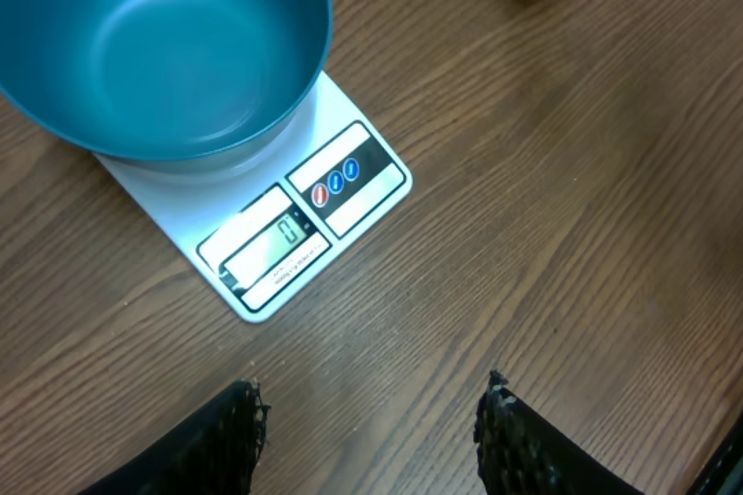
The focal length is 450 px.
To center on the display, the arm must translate left.
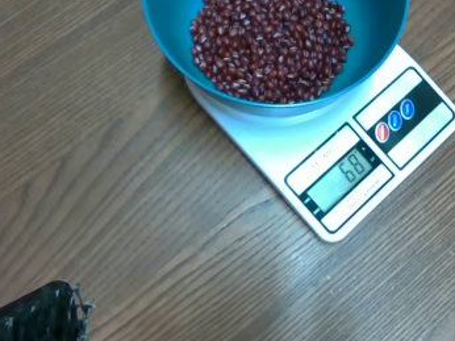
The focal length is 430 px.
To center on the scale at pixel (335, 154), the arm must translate right.
